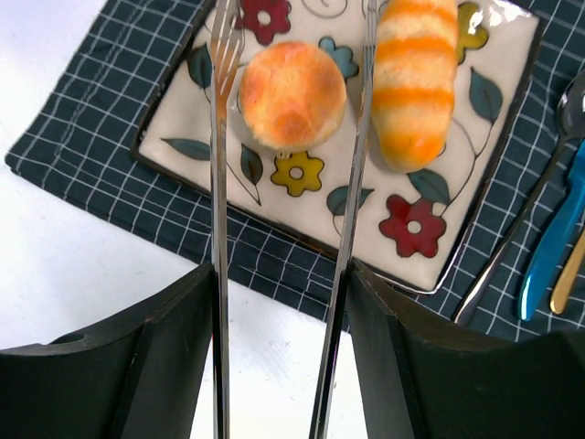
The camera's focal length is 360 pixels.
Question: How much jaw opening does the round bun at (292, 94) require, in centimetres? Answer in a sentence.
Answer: The round bun at (292, 94) has a width of 6.3 centimetres.

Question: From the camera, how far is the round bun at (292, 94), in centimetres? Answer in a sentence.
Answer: In this image, the depth of the round bun at (292, 94) is roughly 20.1 centimetres.

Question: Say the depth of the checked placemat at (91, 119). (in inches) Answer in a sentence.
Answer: From where the picture was taken, the checked placemat at (91, 119) is about 9.5 inches away.

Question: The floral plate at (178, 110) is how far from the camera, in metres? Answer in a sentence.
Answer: The floral plate at (178, 110) is at a depth of 0.230 metres.

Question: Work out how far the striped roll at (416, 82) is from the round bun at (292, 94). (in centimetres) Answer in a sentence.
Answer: In the real scene, the striped roll at (416, 82) and the round bun at (292, 94) are separated by 7.1 centimetres, point to point.

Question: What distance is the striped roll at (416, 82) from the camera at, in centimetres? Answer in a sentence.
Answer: Relative to the camera, the striped roll at (416, 82) sits at a depth of 20.5 centimetres.

